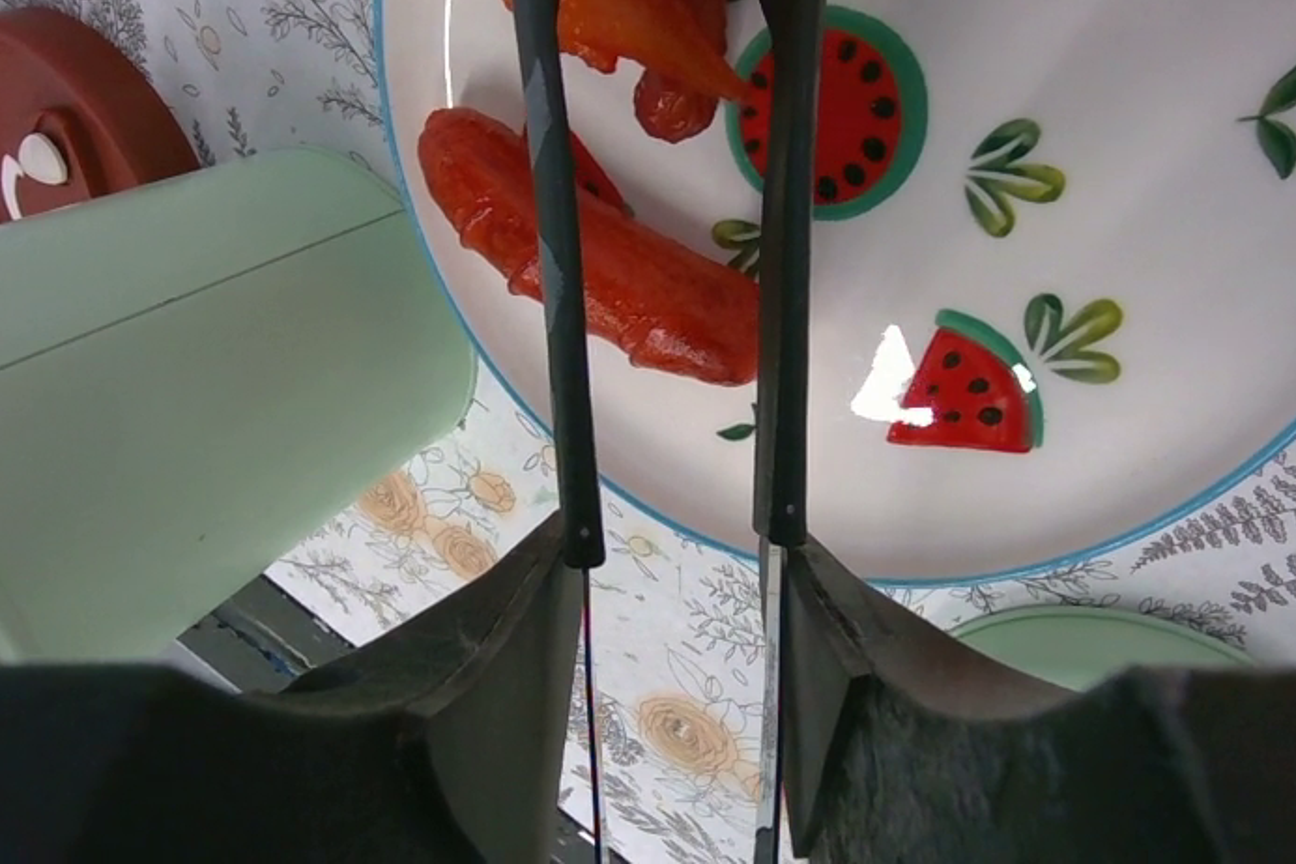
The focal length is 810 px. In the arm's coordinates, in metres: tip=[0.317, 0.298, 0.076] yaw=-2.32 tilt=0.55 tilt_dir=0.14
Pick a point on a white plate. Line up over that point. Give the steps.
White plate: pixel (1186, 247)
Going straight down, the gripper lands at: (787, 378)
Error right in the picture ≈ 0.074 m
Error up in the picture ≈ 0.045 m
Picture right, in the arm's axes = (cos(yaw), sin(yaw)) = (cos(-2.32), sin(-2.32)) = (-0.681, -0.732)
Picture up, in the arm's axes = (-sin(yaw), cos(yaw)) = (0.732, -0.681)
Move = error right × picture right + error up × picture up = 0.074 × (-0.681, -0.732) + 0.045 × (0.732, -0.681) = (-0.017, -0.085) m
New position = tip + move = (0.317, 0.298) + (-0.017, -0.085) = (0.300, 0.213) m
Distance to move = √((-0.017)² + (-0.085)²) = 0.087 m
Lined up before moving (within 0.02 m)? 0.087 ≥ 0.02, so no
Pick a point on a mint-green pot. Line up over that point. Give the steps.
Mint-green pot: pixel (159, 380)
Going straight down, the gripper lands at: (787, 378)
Error right in the picture ≈ -0.108 m
Error up in the picture ≈ 0.015 m
Picture right, in the arm's axes = (cos(yaw), sin(yaw)) = (cos(-2.32), sin(-2.32)) = (-0.681, -0.732)
Picture up, in the arm's axes = (-sin(yaw), cos(yaw)) = (0.732, -0.681)
Move = error right × picture right + error up × picture up = -0.108 × (-0.681, -0.732) + 0.015 × (0.732, -0.681) = (0.085, 0.069) m
New position = tip + move = (0.317, 0.298) + (0.085, 0.069) = (0.402, 0.367) m
Distance to move = √(0.085² + 0.069²) = 0.109 m
Lined up before moving (within 0.02 m)? 0.109 ≥ 0.02, so no
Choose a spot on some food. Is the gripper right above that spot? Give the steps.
Food: pixel (625, 294)
Going straight down, the gripper lands at: (787, 378)
Error right in the picture ≈ -0.028 m
Error up in the picture ≈ 0.027 m
Picture right, in the arm's axes = (cos(yaw), sin(yaw)) = (cos(-2.32), sin(-2.32)) = (-0.681, -0.732)
Picture up, in the arm's axes = (-sin(yaw), cos(yaw)) = (0.732, -0.681)
Move = error right × picture right + error up × picture up = -0.028 × (-0.681, -0.732) + 0.027 × (0.732, -0.681) = (0.039, 0.002) m
New position = tip + move = (0.317, 0.298) + (0.039, 0.002) = (0.356, 0.300) m
Distance to move = √(0.039² + 0.002²) = 0.039 m
Lined up (within 0.02 m)? 0.039 ≥ 0.02, so no
